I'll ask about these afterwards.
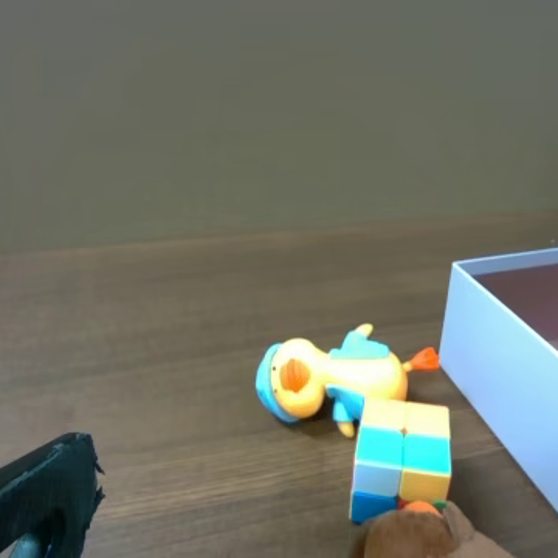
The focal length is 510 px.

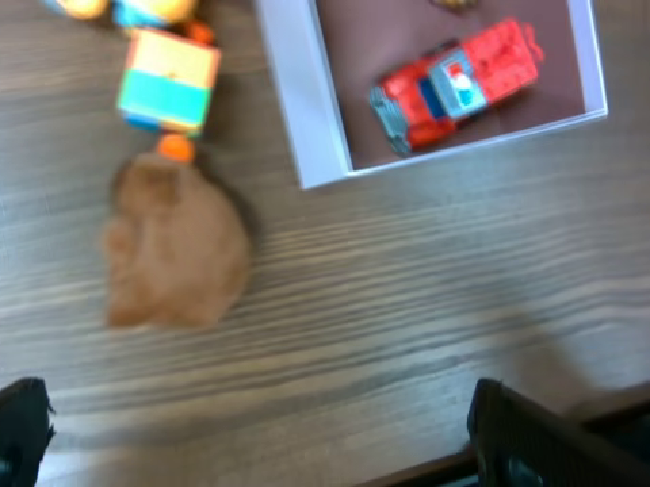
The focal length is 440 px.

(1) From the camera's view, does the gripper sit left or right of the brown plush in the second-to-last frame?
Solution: left
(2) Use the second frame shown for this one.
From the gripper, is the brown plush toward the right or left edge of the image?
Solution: left
